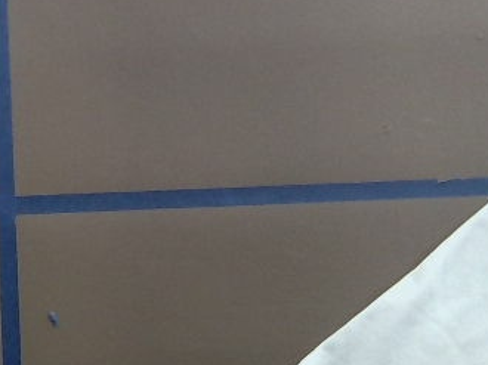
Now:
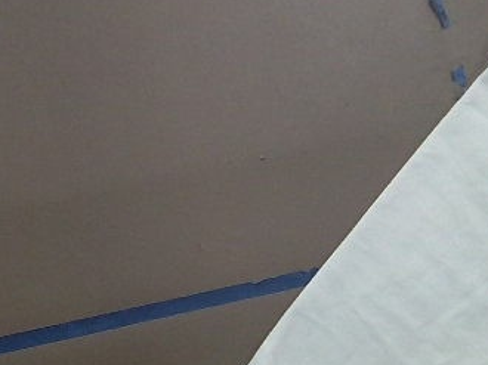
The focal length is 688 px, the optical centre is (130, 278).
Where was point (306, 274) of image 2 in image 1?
out of view
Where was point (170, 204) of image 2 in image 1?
[362, 74]
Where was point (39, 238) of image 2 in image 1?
[207, 88]
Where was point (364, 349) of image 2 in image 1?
out of view
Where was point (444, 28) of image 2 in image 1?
out of view
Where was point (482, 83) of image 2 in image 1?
out of view
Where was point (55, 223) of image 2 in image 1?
[228, 74]
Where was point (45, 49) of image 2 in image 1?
out of view
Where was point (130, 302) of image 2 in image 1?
[296, 178]
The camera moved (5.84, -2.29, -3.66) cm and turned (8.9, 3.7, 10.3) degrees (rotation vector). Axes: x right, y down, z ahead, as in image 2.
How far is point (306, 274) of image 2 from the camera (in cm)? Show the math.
Match in image 1: out of view, so can't triangulate
Depth by eye ≈ 42.5 cm
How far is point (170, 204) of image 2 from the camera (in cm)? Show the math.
Match in image 1: (362, 74)
Lens distortion: small
With the camera's turn undone = (362, 74) rotated by (-8.9, -3.7, -10.3) degrees = (278, 156)
Shift in x = 278 - 170 = 108 px
Pixels from centre = 278 - 130 = 148 px
Depth = (focal length * move right - pixels from centre * move ahead) / shift = (688 * 5.84 - 148 * (-3.66)) / 108 = (4017.92 - (-541.68)) / 108 = 4559.6 / 108 = 42.2 cm
